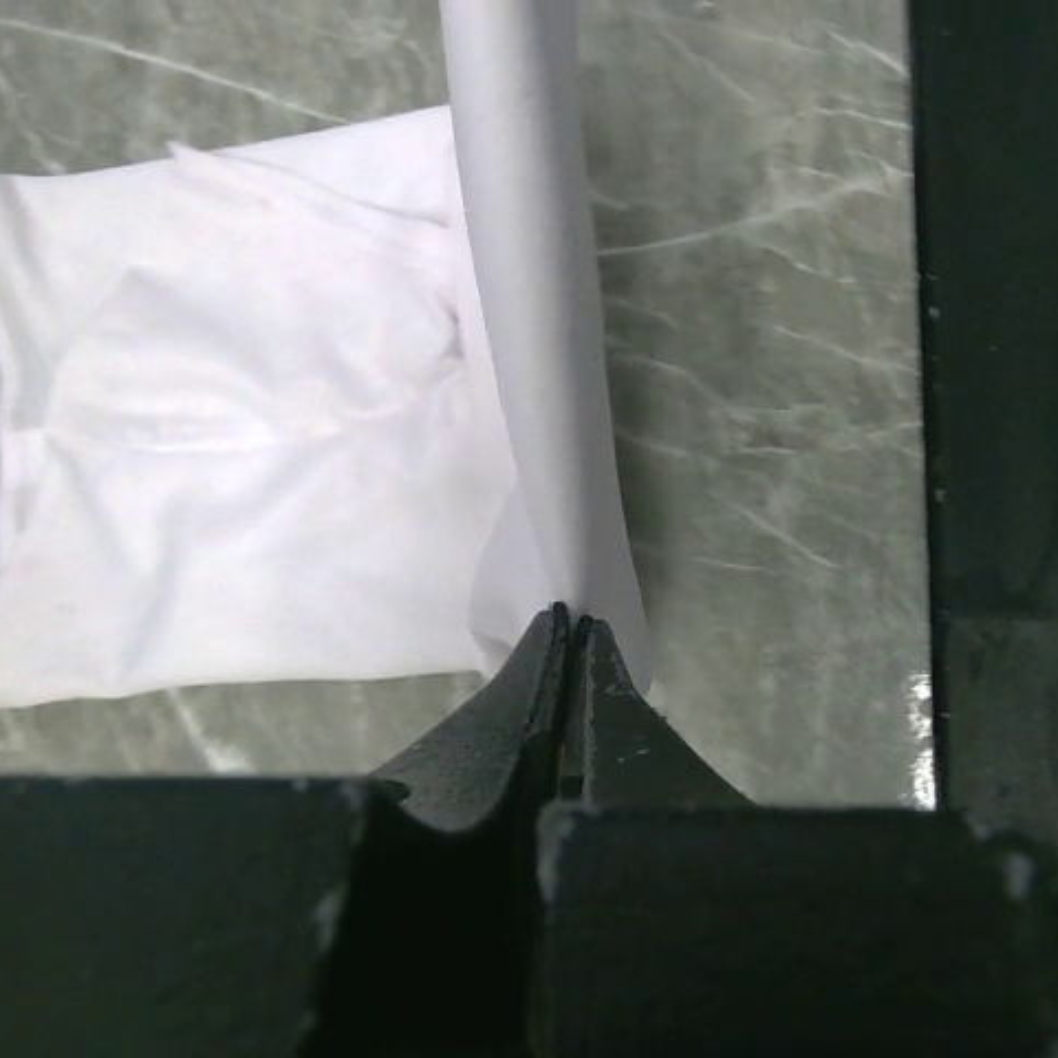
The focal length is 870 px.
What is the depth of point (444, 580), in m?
0.32
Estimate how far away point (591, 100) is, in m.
0.33
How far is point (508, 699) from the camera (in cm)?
10.2
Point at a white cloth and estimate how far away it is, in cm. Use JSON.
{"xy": [258, 483], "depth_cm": 34.1}
